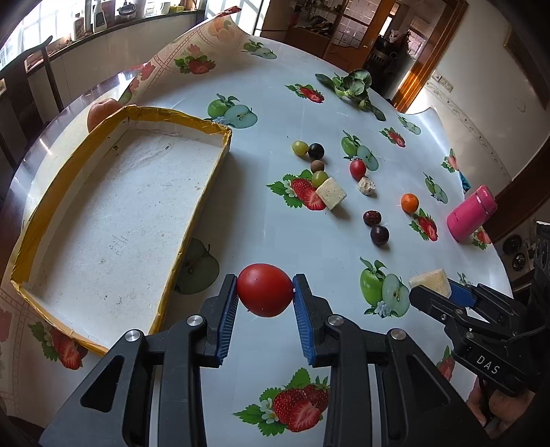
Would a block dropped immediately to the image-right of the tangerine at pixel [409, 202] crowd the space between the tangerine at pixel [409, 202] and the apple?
no
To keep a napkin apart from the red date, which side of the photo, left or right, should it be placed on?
left
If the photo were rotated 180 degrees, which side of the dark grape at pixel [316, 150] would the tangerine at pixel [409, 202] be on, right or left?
left
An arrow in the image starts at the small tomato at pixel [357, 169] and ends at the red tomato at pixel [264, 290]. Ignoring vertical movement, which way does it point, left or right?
left
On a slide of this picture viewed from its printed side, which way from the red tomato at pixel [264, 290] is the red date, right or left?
right
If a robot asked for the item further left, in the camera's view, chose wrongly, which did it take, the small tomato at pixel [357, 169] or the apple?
the small tomato
